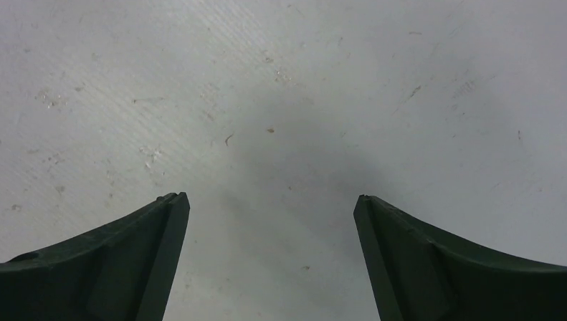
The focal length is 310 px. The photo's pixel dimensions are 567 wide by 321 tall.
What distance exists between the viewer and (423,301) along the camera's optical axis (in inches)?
3.30

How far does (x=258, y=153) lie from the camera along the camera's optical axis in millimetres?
214

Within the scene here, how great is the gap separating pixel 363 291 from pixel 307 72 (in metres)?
0.171

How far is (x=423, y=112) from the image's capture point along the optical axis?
0.217 metres

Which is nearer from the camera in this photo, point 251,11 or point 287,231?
point 251,11

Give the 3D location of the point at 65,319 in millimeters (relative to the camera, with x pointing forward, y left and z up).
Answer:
(62, 45, -33)

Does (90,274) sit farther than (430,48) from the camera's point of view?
No

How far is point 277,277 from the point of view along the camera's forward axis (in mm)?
235

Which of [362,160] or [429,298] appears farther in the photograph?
[362,160]

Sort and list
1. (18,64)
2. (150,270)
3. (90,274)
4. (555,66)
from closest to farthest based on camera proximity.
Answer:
(90,274) < (150,270) < (18,64) < (555,66)

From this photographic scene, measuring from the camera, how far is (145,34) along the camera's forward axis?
194mm

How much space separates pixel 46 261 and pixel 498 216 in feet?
0.907

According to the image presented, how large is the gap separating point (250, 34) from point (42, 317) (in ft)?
0.592

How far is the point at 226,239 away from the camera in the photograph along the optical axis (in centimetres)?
22.6

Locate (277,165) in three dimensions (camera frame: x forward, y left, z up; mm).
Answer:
(217, 4, -4)

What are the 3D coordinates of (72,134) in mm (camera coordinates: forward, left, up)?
(203, 141, 17)

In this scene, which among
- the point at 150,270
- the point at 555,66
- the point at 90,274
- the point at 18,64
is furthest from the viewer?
the point at 555,66

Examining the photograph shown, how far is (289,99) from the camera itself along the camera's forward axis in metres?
0.208

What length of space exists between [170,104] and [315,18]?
0.357 ft

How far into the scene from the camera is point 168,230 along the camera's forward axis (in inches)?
4.77

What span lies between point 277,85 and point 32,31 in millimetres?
156

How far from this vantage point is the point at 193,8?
0.631 ft

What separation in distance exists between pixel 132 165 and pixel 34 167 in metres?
0.067
